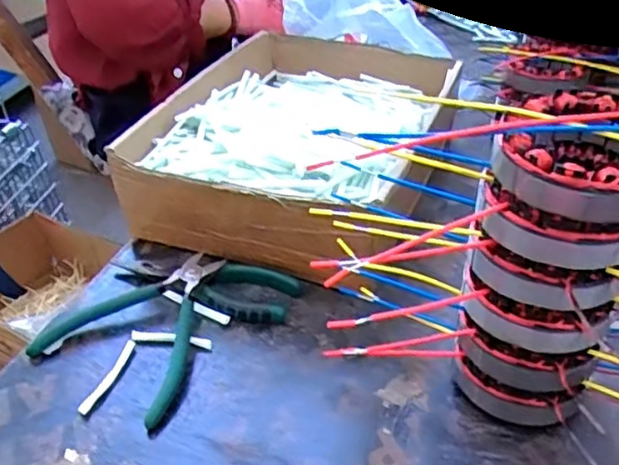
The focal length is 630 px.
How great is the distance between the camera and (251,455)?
396 mm

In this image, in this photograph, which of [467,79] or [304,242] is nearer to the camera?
[304,242]

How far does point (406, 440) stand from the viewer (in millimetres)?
401

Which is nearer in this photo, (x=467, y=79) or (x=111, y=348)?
(x=111, y=348)

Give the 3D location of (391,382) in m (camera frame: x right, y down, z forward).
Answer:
(0.057, 0.104, 0.441)

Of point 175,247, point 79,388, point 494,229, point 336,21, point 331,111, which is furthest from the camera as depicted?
point 336,21

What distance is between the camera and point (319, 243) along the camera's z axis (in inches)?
18.08

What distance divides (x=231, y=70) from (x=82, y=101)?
44.9 cm

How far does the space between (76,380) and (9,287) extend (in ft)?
2.32

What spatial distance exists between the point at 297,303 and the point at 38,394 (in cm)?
19.5

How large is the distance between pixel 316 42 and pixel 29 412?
49.7 cm

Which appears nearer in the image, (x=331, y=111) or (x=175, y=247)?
(x=175, y=247)

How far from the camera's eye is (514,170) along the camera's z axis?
0.32m

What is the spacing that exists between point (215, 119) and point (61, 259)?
2.123 ft

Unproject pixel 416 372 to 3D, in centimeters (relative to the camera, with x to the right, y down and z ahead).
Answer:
(7.6, 9.8, 44.6)

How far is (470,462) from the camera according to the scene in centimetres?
38.4

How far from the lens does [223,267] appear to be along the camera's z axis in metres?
0.51

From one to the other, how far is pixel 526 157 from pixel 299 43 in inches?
18.78

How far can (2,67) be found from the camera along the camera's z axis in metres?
1.63

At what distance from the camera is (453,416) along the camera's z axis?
0.41 m

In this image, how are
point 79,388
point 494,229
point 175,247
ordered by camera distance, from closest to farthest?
point 494,229, point 79,388, point 175,247

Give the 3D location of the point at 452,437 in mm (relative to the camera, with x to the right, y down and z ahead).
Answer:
(90, 130, 399)

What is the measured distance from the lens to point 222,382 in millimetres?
441
